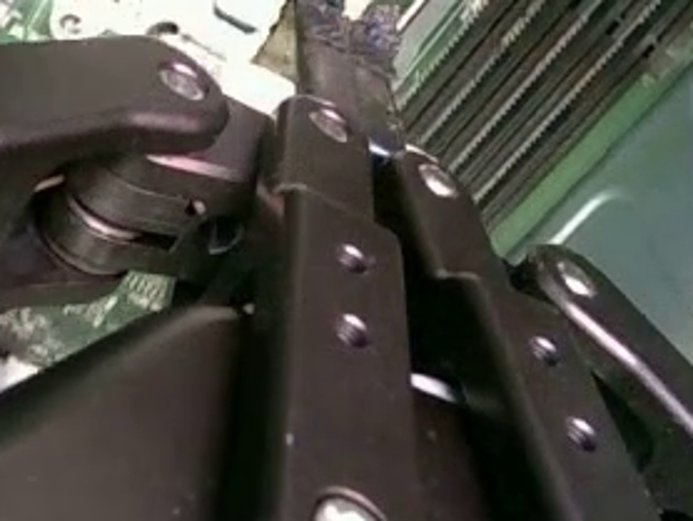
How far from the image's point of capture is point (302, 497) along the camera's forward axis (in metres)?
0.066

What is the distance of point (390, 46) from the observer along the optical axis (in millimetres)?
155

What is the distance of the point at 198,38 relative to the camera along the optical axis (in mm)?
205

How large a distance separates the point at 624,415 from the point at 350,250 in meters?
0.039

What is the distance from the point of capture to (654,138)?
22.4cm

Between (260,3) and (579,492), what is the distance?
0.464 feet

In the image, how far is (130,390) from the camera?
2.99 inches

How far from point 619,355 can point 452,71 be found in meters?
0.114

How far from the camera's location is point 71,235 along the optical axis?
0.106 meters

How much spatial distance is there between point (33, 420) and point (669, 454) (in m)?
0.070

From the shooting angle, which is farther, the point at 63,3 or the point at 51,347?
the point at 51,347

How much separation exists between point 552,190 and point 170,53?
14.0 cm

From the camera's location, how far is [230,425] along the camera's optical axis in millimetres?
78

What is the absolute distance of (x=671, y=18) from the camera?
0.210m

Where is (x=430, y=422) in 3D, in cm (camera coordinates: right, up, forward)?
(0.7, -1.4, 9.3)

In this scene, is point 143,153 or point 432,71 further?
point 432,71

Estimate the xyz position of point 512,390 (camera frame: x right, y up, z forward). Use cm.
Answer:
(1.4, -1.1, 9.1)

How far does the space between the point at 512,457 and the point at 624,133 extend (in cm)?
15.8

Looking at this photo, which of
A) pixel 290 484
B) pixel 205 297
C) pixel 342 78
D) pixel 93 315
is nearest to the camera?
pixel 290 484

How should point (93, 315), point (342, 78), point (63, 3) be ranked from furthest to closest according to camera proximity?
point (93, 315)
point (63, 3)
point (342, 78)

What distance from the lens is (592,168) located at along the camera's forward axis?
234 mm

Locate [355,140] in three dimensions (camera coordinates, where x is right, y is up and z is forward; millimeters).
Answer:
(1, 15, 122)

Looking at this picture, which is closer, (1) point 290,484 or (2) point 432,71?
(1) point 290,484
